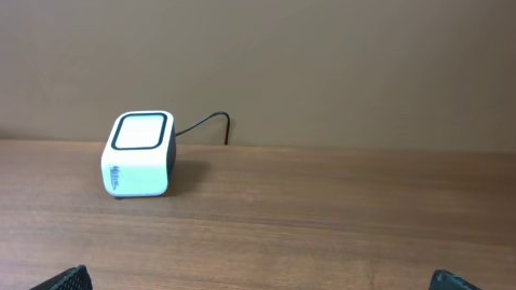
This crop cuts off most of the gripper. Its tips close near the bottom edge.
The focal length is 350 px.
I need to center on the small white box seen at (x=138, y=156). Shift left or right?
left
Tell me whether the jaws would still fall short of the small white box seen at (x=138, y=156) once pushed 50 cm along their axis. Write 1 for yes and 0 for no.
0
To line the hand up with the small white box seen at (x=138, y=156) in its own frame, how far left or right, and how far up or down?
left by 16.5 cm, down by 12.4 cm
